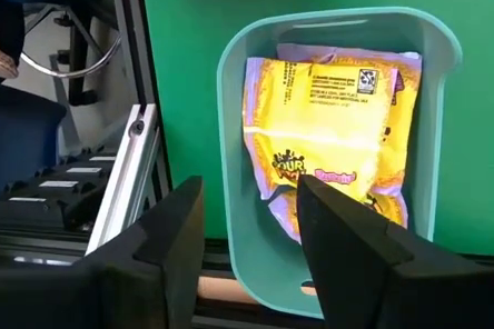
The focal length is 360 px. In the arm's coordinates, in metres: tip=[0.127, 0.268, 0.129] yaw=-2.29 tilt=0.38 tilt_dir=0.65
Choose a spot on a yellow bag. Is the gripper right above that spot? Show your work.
Yellow bag: pixel (333, 142)
Spot straight below the gripper: (302, 119)
Offset right in the picture ≈ 0.016 m
Offset up in the picture ≈ -0.011 m
Picture right, in the arm's axes = (cos(yaw), sin(yaw)) = (cos(-2.29), sin(-2.29)) = (-0.659, -0.752)
Picture up, in the arm's axes = (-sin(yaw), cos(yaw)) = (0.752, -0.659)
Move = offset right * picture right + offset up * picture up = 0.016 * (-0.659, -0.752) + (-0.011) * (0.752, -0.659) = (-0.019, -0.005) m
Target = tip + move = (0.127, 0.268) + (-0.019, -0.005) = (0.108, 0.263) m
Distance to move = sqrt((-0.019)^2 + (-0.005)^2) = 0.01965 m
Lined up (within 0.02 m)? 0.01965 < 0.02, so yes
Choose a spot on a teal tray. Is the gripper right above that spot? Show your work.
Teal tray: pixel (433, 155)
Spot straight below the gripper: (302, 119)
Offset right in the picture ≈ 0.062 m
Offset up in the picture ≈ -0.011 m
Picture right, in the arm's axes = (cos(yaw), sin(yaw)) = (cos(-2.29), sin(-2.29)) = (-0.659, -0.752)
Picture up, in the arm's axes = (-sin(yaw), cos(yaw)) = (0.752, -0.659)
Move = offset right * picture right + offset up * picture up = 0.062 * (-0.659, -0.752) + (-0.011) * (0.752, -0.659) = (-0.049, -0.039) m
Target = tip + move = (0.127, 0.268) + (-0.049, -0.039) = (0.078, 0.229) m
Distance to move = sqrt((-0.049)^2 + (-0.039)^2) = 0.063 m
Lined up (within 0.02 m)? 0.063 >= 0.02, so no
